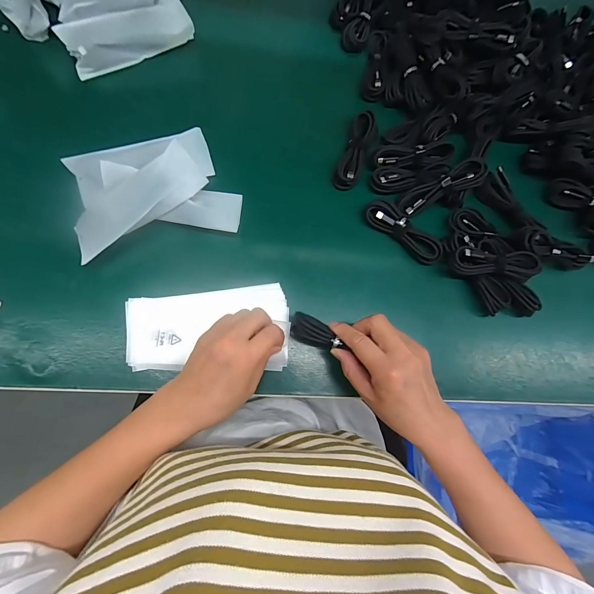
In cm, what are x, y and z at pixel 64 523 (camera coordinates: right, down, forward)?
(-19.0, 18.5, 25.4)

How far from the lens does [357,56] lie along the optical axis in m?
0.457

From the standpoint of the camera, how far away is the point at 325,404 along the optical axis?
42.6 centimetres

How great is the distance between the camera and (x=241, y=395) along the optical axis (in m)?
0.292

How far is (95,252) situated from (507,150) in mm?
550

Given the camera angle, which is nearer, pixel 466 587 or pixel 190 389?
pixel 466 587

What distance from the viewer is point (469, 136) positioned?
0.427 meters

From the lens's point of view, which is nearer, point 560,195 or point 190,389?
point 190,389

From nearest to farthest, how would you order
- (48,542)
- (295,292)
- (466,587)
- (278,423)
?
(466,587)
(48,542)
(278,423)
(295,292)

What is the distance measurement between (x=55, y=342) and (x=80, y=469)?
0.444 ft

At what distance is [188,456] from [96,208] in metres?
0.279

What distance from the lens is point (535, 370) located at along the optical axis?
39.0 centimetres

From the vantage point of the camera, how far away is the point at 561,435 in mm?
1102

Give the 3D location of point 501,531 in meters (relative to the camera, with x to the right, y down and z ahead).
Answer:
(0.190, 0.218, 0.288)

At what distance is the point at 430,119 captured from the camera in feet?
1.343

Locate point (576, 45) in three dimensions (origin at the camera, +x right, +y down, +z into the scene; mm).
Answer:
(409, -367, 455)

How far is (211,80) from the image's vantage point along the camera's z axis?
1.586 feet

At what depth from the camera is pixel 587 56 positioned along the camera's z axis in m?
0.459

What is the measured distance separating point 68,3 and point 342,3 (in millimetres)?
349

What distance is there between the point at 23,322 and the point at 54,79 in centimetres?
35.4

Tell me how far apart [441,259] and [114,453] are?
1.346 ft

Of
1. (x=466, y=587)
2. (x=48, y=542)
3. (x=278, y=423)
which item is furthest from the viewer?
(x=278, y=423)
